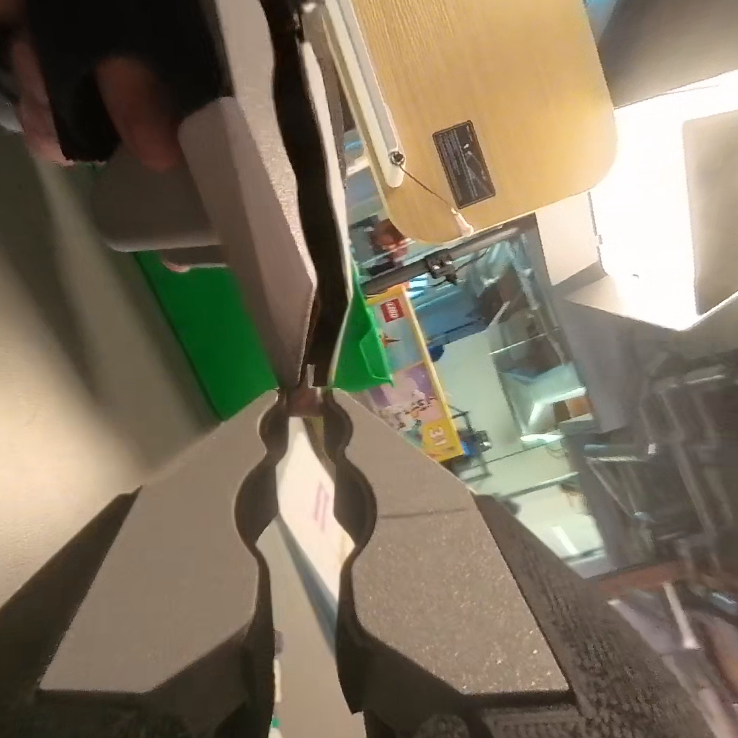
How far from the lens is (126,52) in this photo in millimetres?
122

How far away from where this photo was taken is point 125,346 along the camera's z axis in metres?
0.226

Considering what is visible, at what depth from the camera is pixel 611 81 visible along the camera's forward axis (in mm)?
4388

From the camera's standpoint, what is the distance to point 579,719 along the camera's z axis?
2.34 inches

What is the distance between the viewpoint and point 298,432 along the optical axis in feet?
1.624

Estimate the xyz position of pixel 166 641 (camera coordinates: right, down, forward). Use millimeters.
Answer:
(-27, 36, 63)

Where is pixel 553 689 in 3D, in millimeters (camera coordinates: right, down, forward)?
(22, 39, 63)

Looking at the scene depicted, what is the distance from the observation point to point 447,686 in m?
0.061

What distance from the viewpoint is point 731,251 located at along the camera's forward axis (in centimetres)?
56.5

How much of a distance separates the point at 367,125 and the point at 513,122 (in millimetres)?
141

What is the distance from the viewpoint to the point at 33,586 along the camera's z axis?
2.73 inches

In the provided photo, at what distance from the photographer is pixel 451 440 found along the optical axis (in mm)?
574

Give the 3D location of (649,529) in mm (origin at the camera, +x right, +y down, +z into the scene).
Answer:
(2561, 1562, 5141)
